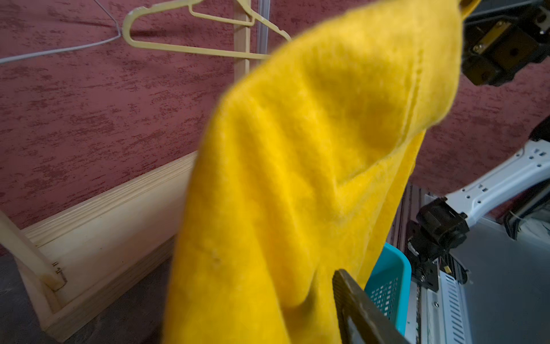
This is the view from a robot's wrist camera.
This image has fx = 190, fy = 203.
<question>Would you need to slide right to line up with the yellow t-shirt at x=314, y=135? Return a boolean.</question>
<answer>true</answer>
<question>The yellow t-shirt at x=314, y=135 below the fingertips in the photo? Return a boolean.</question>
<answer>false</answer>
